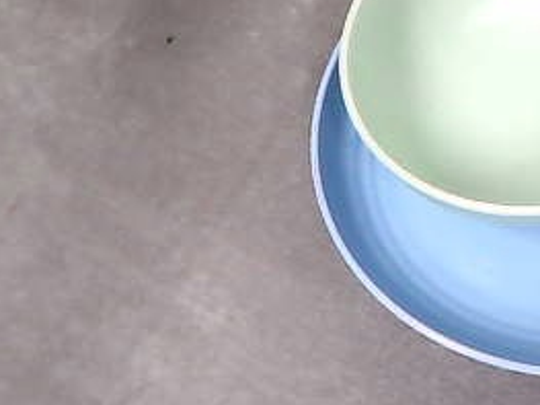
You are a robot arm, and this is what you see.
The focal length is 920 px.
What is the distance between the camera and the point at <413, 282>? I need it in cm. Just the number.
36.7
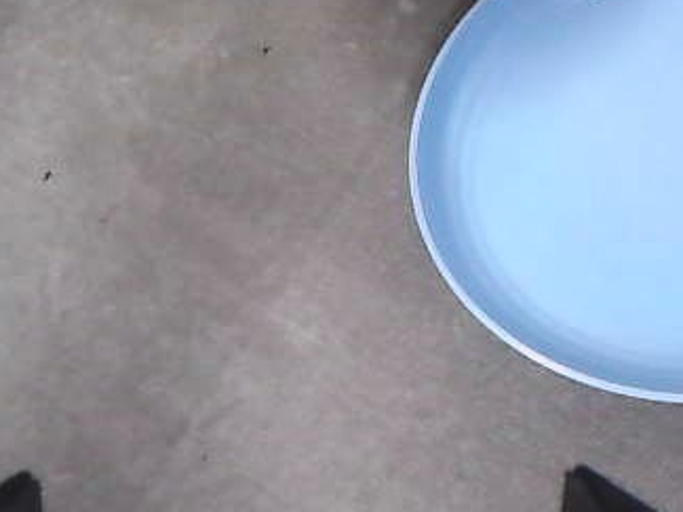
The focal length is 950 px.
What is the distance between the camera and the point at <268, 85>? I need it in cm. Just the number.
44.0
